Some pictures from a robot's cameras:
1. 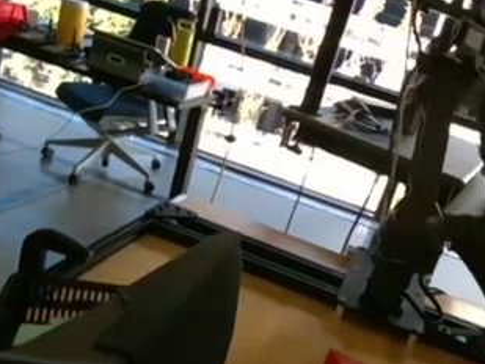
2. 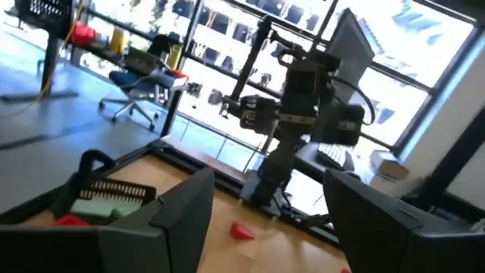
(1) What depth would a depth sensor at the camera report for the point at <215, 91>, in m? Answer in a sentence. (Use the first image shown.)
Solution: The photo places the point at <215, 91> at a depth of 2.405 metres.
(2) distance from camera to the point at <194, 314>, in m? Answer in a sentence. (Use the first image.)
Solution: The camera is separated from the point at <194, 314> by 0.081 metres.
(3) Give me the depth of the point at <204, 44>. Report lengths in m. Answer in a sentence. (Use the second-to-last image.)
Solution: The distance from the camera to the point at <204, 44> is 3.596 metres.
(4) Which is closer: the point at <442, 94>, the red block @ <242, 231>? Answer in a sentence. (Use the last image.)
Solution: Comparing the point at <442, 94> and the red block @ <242, 231>, the smaller distance from the camera belongs to the red block @ <242, 231>.
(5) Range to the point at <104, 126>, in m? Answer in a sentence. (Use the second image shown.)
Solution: Looking through the camera, the point at <104, 126> is about 2.642 metres away.
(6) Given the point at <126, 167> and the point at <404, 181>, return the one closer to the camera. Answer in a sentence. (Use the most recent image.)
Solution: Looking at the point at <126, 167> and the point at <404, 181>, the camera sits closer to the point at <126, 167>.
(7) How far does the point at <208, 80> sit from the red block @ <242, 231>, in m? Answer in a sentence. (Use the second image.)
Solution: distance from the red block @ <242, 231> to the point at <208, 80> is roughly 3.080 metres
